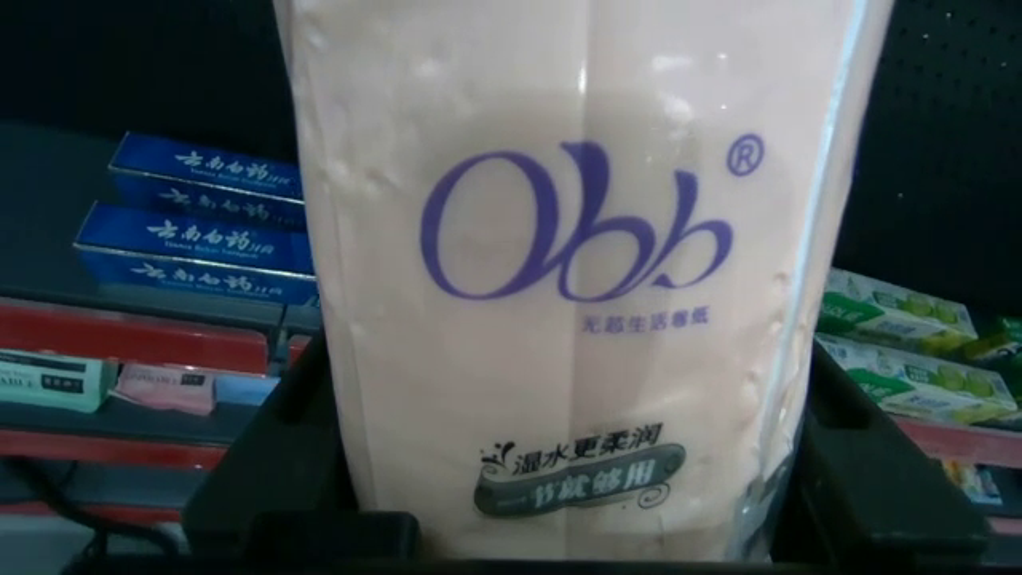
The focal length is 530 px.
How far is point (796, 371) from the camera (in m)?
0.074
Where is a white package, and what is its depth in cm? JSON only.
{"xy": [580, 154], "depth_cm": 5.7}
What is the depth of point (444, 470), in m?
0.074
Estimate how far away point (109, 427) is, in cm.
67.1
